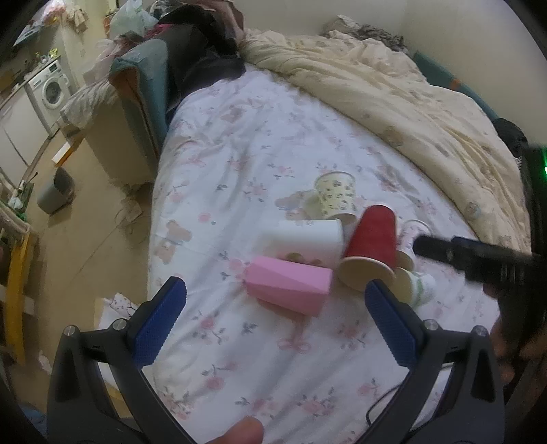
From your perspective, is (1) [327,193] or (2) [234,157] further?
(2) [234,157]

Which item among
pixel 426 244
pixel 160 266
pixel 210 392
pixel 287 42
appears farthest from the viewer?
pixel 287 42

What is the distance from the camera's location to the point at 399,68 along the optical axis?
0.77 metres

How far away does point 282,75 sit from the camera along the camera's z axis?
0.63 meters

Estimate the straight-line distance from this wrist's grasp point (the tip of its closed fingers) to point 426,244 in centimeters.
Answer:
11.8

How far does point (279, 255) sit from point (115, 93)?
640 mm

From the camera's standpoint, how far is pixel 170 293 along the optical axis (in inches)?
3.59

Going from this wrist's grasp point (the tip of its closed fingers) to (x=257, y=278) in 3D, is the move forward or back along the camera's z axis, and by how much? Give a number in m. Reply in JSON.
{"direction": "forward", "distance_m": 0.111}

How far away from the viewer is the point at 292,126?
45.8 cm

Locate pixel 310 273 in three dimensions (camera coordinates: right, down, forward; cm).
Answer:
(4.1, 6.2, 23.8)

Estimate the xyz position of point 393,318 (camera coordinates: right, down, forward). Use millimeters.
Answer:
(52, 44, 74)

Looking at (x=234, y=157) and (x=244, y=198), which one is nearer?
(x=244, y=198)

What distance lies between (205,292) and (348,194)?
0.818ft

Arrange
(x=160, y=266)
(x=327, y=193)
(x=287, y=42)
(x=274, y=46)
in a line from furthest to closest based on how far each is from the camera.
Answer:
(x=287, y=42), (x=274, y=46), (x=327, y=193), (x=160, y=266)

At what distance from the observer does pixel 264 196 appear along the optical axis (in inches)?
13.92

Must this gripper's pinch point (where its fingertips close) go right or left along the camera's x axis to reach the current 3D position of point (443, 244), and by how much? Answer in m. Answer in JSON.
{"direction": "right", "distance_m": 0.125}

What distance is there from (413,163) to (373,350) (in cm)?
45.0

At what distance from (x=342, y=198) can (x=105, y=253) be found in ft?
3.22

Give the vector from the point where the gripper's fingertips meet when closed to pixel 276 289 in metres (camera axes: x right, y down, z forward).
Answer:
(0.003, 0.045, 0.102)

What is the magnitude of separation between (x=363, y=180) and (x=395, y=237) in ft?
0.55

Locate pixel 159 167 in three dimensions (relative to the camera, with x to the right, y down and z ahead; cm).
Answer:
(-23.6, -10.6, 37.8)

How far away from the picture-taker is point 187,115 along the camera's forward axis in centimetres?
41.4

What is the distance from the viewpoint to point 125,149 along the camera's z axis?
598 mm

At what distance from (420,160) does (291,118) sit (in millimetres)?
344

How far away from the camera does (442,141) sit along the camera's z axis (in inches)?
16.89

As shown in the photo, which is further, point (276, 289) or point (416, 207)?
point (416, 207)

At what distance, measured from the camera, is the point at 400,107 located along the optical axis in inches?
17.86
